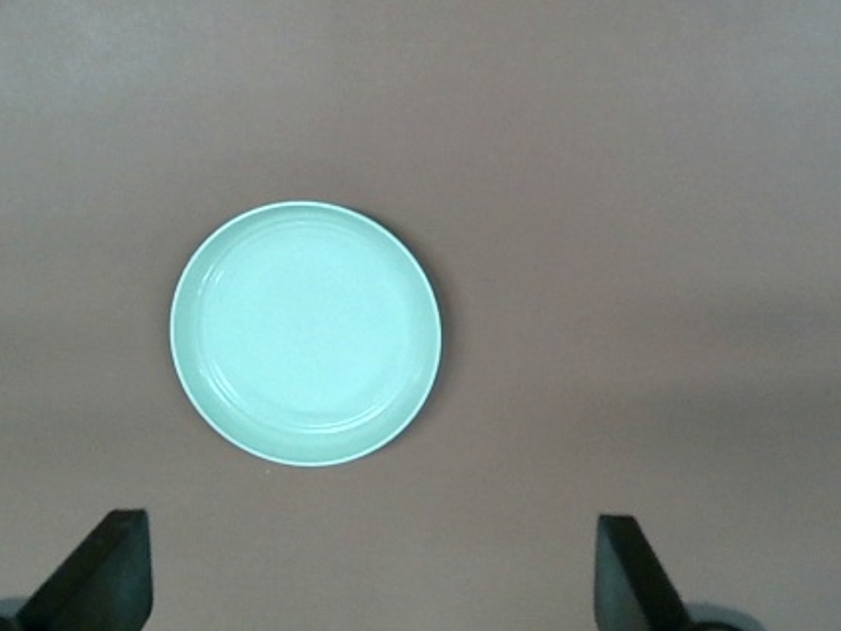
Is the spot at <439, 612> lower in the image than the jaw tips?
yes
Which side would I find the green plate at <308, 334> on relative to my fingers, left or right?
left
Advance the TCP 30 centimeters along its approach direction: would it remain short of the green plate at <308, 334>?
yes
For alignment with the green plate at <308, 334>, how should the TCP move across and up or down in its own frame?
left by 7.7 centimeters, then down by 4.7 centimeters
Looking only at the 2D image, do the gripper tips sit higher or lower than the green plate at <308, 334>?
lower
